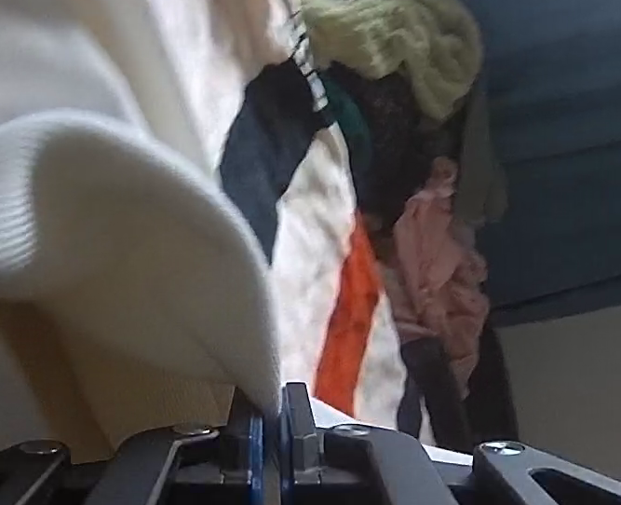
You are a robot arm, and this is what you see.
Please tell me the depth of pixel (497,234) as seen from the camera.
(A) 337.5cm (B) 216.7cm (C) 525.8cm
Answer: (B)
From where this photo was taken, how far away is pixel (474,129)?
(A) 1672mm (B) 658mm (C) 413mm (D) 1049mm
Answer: (A)
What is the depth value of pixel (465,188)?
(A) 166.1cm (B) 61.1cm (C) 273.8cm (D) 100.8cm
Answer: (A)
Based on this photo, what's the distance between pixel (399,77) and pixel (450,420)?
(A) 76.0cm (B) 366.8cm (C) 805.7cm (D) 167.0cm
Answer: (A)
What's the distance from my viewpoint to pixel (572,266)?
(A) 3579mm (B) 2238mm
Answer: (B)
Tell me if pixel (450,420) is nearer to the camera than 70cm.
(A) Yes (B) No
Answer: (B)
